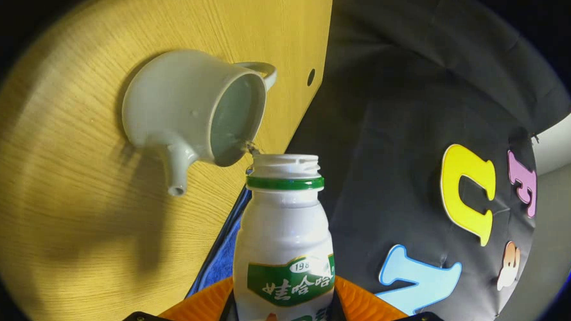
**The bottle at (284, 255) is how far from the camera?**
The bottle at (284, 255) sits about 75 mm away.

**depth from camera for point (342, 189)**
Roughly 487 mm.

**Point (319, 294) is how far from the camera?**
The depth is 79 mm.

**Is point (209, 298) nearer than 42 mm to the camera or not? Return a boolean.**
false

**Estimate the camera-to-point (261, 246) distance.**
It's about 79 mm away.

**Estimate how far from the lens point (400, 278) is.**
350 mm or so.

